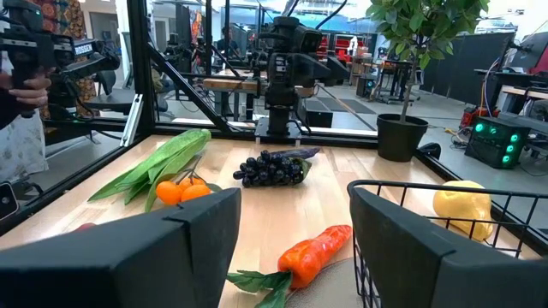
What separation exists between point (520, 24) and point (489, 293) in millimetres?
4815

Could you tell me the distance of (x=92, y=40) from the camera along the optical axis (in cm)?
86.9

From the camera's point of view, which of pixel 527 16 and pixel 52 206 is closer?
pixel 52 206

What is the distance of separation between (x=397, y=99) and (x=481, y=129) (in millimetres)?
1766

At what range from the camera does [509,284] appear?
5.0 centimetres

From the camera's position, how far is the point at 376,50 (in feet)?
14.416

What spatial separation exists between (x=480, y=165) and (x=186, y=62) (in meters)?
3.175

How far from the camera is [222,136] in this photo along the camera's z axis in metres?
0.774

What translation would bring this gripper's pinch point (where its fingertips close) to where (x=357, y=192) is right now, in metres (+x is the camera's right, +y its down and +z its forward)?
(0.021, -0.004, -0.004)

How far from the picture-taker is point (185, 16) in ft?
10.445

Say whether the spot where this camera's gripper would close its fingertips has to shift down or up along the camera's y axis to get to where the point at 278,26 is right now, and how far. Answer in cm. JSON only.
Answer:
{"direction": "up", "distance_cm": 30.1}

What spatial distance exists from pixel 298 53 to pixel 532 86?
338.4 centimetres

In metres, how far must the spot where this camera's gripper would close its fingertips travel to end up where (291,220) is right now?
0.333

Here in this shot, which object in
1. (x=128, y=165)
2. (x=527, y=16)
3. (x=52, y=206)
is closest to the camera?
(x=52, y=206)

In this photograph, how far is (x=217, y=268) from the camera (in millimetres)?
65

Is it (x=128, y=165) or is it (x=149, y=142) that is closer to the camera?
(x=128, y=165)

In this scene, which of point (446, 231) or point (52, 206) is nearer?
point (446, 231)

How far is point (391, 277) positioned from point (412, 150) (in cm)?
66.9

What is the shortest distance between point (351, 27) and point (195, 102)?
4159 mm

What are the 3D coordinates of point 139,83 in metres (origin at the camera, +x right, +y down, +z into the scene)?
(-0.347, -0.186, 0.724)

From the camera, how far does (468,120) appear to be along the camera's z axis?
11.542 feet

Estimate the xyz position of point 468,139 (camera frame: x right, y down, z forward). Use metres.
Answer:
(2.401, -0.188, 3.426)

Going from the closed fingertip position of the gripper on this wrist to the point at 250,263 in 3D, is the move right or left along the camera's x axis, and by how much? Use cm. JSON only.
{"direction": "left", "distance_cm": 3.9}

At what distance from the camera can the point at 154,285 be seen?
0.033m

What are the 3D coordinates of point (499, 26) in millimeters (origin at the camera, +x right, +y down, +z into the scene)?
(2948, -1687, 3629)

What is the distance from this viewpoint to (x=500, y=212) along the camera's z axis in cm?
45.3

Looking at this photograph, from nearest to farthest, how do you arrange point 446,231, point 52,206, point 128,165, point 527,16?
point 446,231 → point 52,206 → point 128,165 → point 527,16
